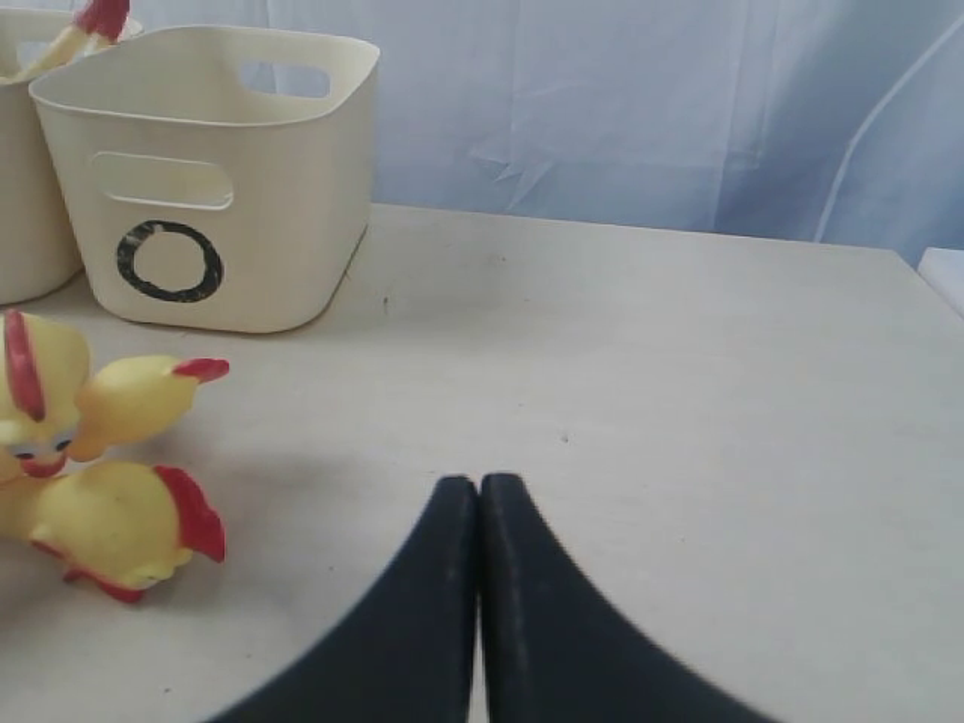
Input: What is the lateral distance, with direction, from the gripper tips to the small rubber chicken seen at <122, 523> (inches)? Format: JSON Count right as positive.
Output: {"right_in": -5.5}
